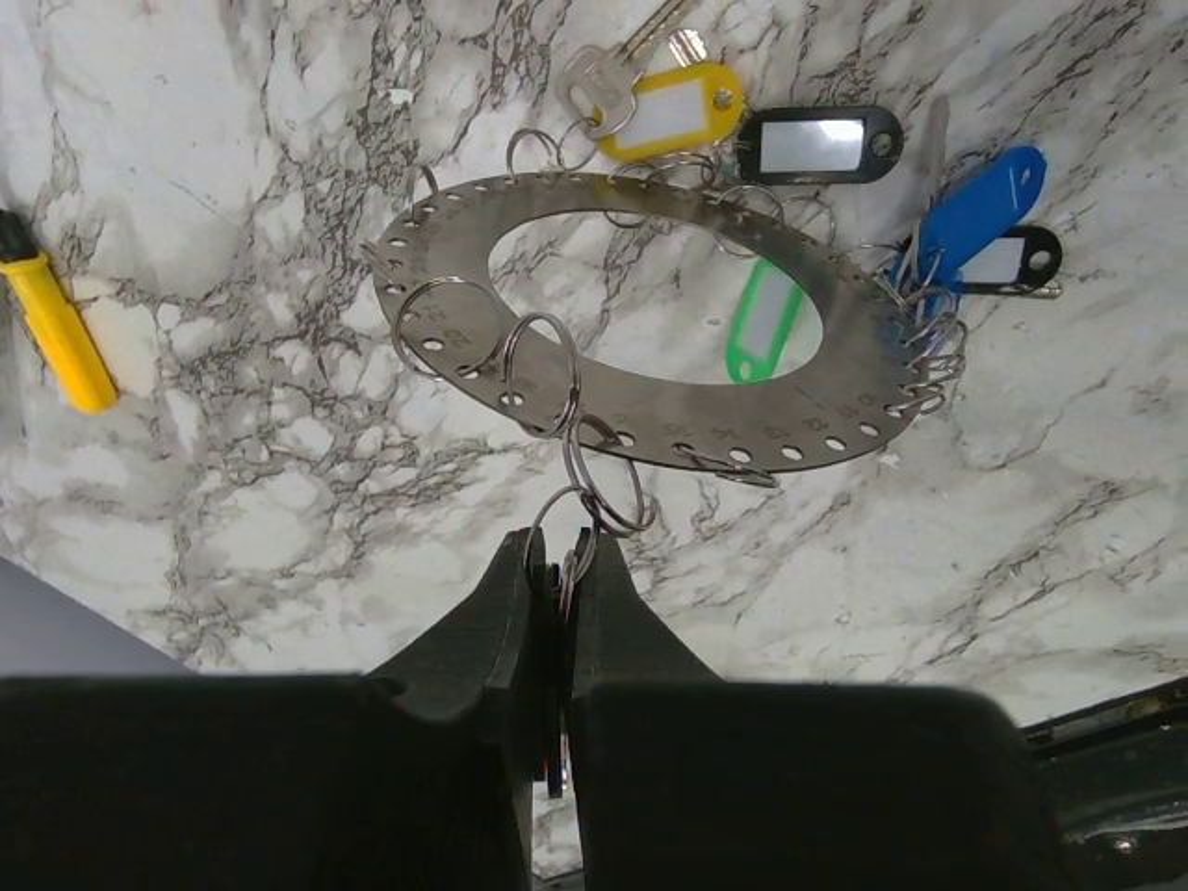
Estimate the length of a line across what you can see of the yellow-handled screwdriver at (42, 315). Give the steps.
True span ≈ 1.9 cm
Endpoints: (28, 323), (67, 302)
Apparent span = √((67 − 28)² + (323 − 302)²) = 44 px
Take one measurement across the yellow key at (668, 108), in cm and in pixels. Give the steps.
True span ≈ 2.2 cm
Endpoints: (660, 75), (679, 148)
Apparent span = √((679 − 660)² + (148 − 75)²) = 75 px
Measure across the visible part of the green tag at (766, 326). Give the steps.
True span ≈ 2.0 cm
Endpoints: (736, 315), (788, 335)
Apparent span = √((788 − 736)² + (335 − 315)²) = 56 px
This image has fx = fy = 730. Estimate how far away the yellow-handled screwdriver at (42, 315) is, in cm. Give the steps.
Distance from the camera = focal length × true span ÷ apparent span = 730 × 1.9 ÷ 44 = 31.5 cm
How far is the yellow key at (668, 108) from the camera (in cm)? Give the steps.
Distance from the camera = focal length × true span ÷ apparent span = 730 × 2.2 ÷ 75 = 21.4 cm
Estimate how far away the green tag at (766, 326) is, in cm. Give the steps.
Distance from the camera = focal length × true span ÷ apparent span = 730 × 2.0 ÷ 56 = 26.1 cm
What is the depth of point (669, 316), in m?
0.271
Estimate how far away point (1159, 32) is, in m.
0.189
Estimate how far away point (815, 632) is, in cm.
35.5
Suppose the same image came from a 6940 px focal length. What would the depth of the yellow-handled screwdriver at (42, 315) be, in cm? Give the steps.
Distance from the camera = focal length × true span ÷ apparent span = 6940 × 1.9 ÷ 44 = 299.7 cm
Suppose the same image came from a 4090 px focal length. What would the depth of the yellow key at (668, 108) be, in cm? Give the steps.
Distance from the camera = focal length × true span ÷ apparent span = 4090 × 2.2 ÷ 75 = 120.0 cm
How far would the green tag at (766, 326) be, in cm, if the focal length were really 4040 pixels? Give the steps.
Distance from the camera = focal length × true span ÷ apparent span = 4040 × 2.0 ÷ 56 = 144.3 cm
